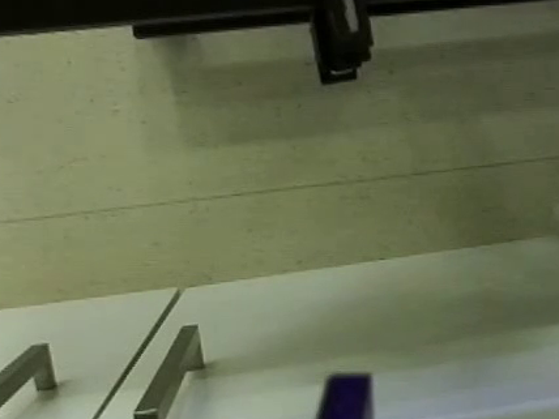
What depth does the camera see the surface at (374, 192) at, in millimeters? Around 1324 millimeters.
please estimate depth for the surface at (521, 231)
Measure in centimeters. About 133.4 centimeters.
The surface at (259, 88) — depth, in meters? It's 1.312 meters away.
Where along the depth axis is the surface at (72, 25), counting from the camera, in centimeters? 51.2 centimeters.
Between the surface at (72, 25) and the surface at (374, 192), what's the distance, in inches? Best guess: 33.3 inches.
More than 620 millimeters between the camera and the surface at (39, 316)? Yep.
